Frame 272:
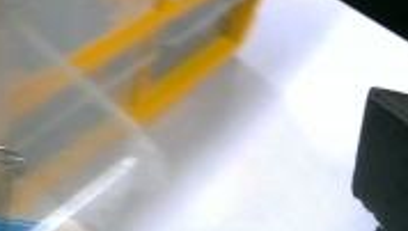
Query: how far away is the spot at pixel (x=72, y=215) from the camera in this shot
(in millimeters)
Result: 122 mm
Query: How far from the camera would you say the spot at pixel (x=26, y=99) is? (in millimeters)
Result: 167 mm
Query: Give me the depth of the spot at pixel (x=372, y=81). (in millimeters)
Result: 494 mm
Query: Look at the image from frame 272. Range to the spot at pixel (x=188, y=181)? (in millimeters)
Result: 373 mm
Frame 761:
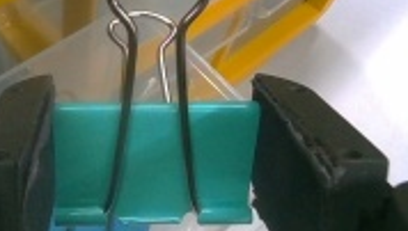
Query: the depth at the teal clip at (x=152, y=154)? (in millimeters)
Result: 89 mm
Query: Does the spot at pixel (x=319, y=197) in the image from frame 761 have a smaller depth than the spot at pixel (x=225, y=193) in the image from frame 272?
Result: Yes
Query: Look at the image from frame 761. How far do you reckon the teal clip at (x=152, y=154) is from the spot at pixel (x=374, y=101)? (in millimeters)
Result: 361 mm
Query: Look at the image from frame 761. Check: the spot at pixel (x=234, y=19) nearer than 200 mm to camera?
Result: No
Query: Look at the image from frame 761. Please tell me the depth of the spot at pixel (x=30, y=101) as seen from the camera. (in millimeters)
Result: 85 mm
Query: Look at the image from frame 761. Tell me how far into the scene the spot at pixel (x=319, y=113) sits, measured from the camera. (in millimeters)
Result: 89 mm
